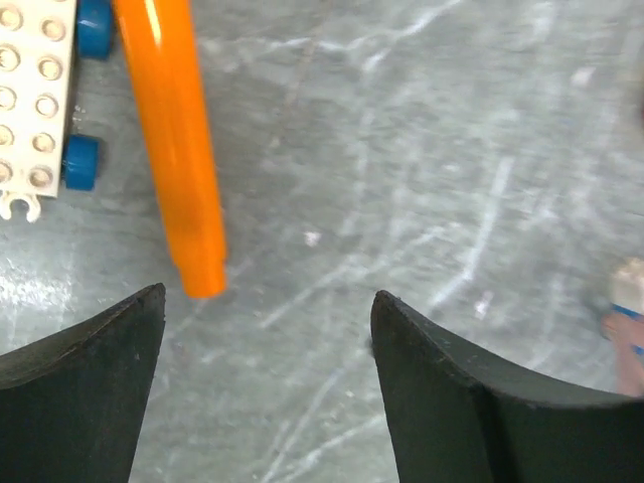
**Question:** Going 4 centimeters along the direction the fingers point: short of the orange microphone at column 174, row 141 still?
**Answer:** Yes

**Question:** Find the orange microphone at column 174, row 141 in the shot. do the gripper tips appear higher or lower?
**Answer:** Lower

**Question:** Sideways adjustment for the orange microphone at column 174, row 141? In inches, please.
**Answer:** Left: 1.9 inches

